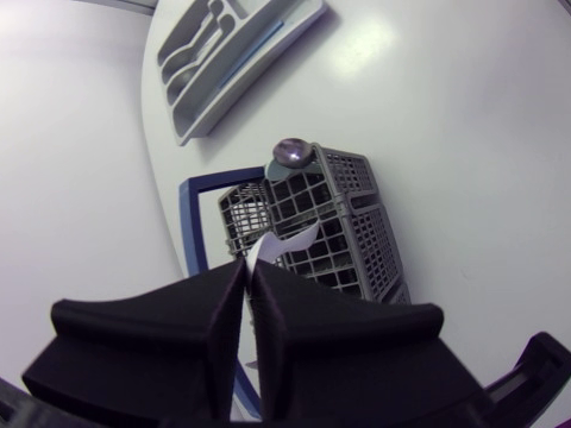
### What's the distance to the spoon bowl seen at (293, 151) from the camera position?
21.8 centimeters

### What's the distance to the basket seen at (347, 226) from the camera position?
21.1 centimeters

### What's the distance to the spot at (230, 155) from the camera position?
46.3 centimeters

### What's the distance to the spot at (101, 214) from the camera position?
52.6 centimeters

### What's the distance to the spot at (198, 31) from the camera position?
45.5 centimeters

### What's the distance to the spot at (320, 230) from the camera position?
22.9 centimeters

